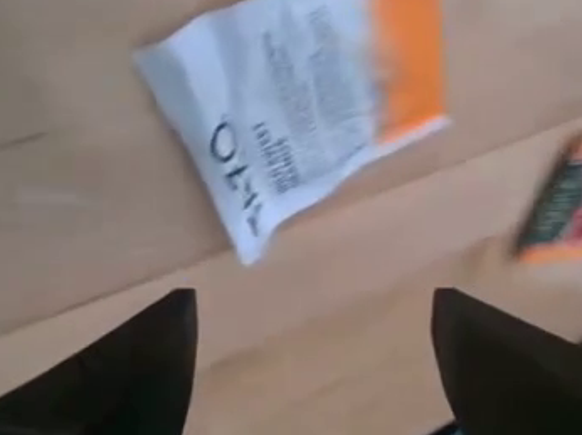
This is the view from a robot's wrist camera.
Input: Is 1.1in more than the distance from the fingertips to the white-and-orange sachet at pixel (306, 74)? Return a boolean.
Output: False
